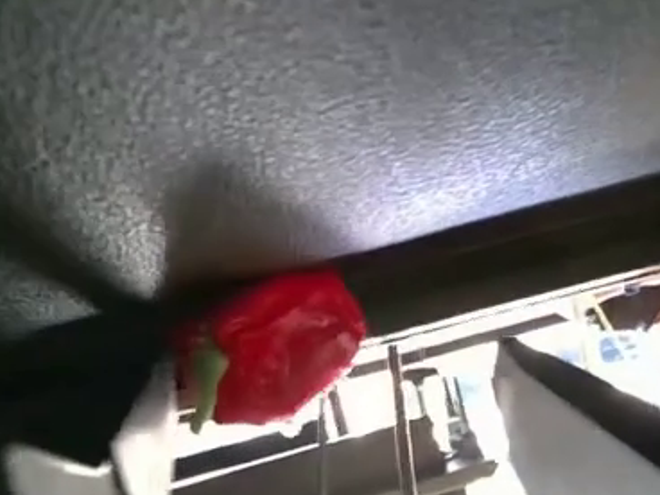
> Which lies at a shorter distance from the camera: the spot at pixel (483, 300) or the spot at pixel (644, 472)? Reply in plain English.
The spot at pixel (644, 472) sits closer.
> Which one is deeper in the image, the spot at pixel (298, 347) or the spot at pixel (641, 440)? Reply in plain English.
The spot at pixel (298, 347) is the more distant one.
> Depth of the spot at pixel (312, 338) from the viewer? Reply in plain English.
It's about 9.0 cm away.
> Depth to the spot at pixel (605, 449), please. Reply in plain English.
About 7.4 cm from the camera.
